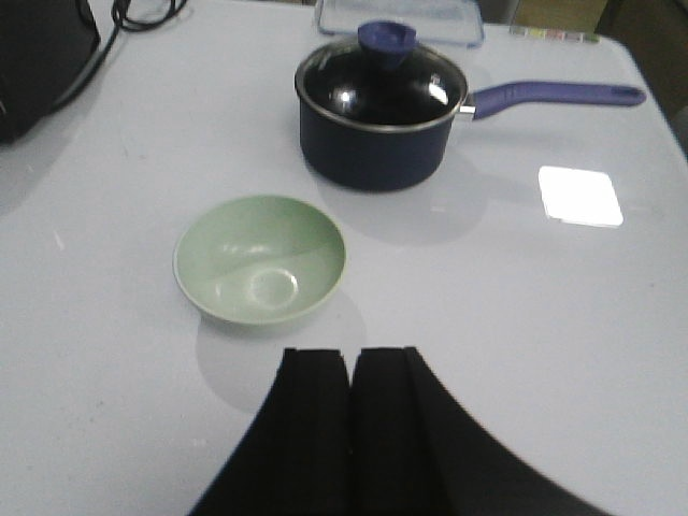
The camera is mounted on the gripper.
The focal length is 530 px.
[INFO] nearer the camera, the spot at pixel (568, 368) or the spot at pixel (552, 184): the spot at pixel (568, 368)
[INFO] the spot at pixel (206, 219) z distance from camera: 45.0 centimetres
[INFO] dist the spot at pixel (202, 182) to the spot at pixel (82, 241): 12.8 centimetres
[INFO] range offset the spot at pixel (202, 182) behind the spot at pixel (366, 294): 7.8 centimetres
[INFO] sensor-to-spot at pixel (82, 241) distance: 48.9 centimetres
[INFO] Distance (the spot at pixel (552, 184), the spot at pixel (366, 294)): 26.2 centimetres
[INFO] range to the spot at pixel (406, 82): 52.1 centimetres
